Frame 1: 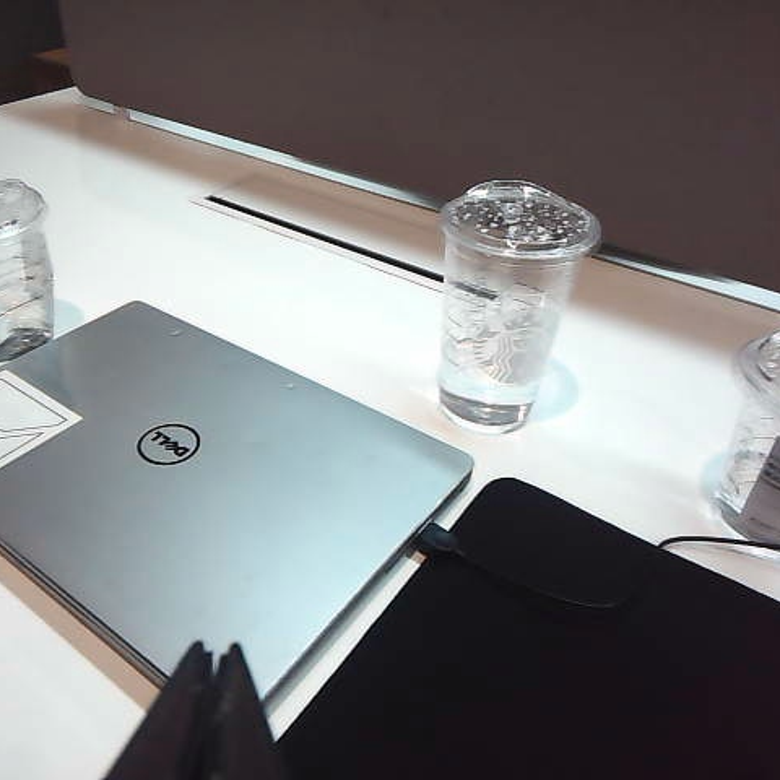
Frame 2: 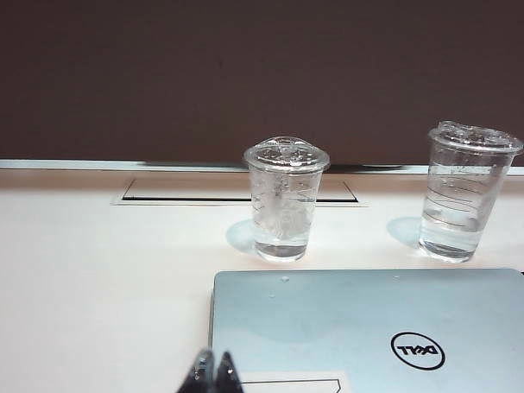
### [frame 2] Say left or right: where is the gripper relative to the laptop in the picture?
left

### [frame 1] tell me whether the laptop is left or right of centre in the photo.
left

